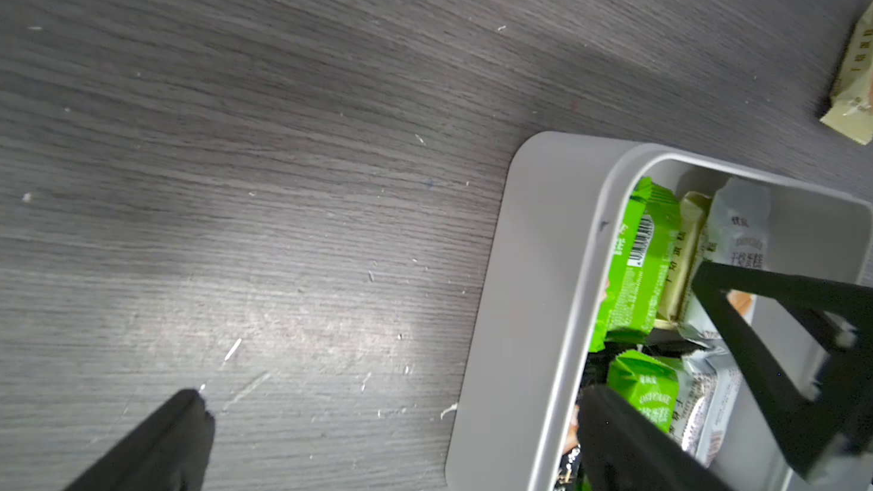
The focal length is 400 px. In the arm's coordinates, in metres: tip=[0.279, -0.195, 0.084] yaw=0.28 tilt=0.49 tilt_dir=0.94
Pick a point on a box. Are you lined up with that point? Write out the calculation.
Box: pixel (535, 289)
Where the gripper would land: (311, 296)
Gap right in the picture: about 0.084 m
Gap up in the picture: about 0.002 m
Picture right, in the arm's axes = (cos(yaw), sin(yaw)) = (cos(0.28), sin(0.28)) = (0.961, 0.276)
Picture up, in the arm's axes = (-sin(yaw), cos(yaw)) = (-0.276, 0.961)
Move = gap right * picture right + gap up * picture up = 0.084 * (0.961, 0.276) + 0.002 * (-0.276, 0.961) = (0.080, 0.025) m
New position = tip + move = (0.279, -0.195) + (0.080, 0.025) = (0.359, -0.170) m
Length of the move = sqrt(0.080^2 + 0.025^2) = 0.084 m
Lined up (within 0.02 m)? 0.084 >= 0.02, so no
